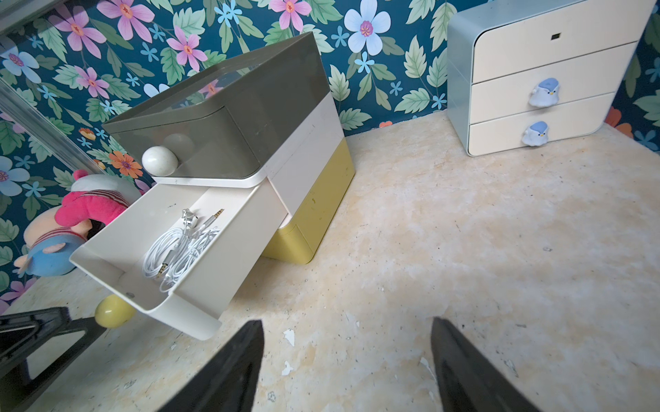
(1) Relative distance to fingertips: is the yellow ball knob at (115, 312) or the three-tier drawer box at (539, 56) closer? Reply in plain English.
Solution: My pick is the yellow ball knob.
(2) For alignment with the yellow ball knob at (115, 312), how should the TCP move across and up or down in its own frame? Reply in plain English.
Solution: The gripper should go 203 mm to the left and 88 mm down.
